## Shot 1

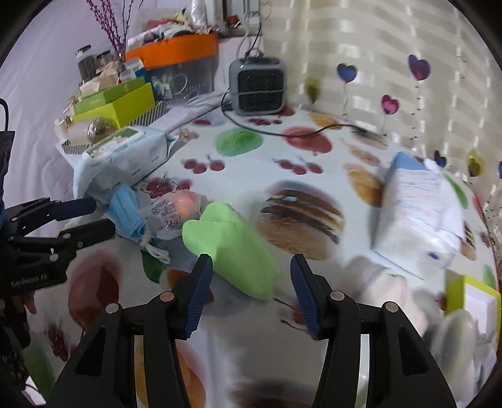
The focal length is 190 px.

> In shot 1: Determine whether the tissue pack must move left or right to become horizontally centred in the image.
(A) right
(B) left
B
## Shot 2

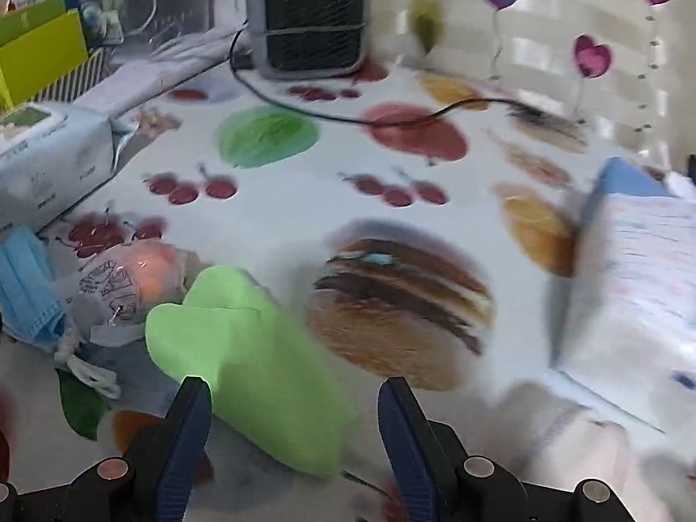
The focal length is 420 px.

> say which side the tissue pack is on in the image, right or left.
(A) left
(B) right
B
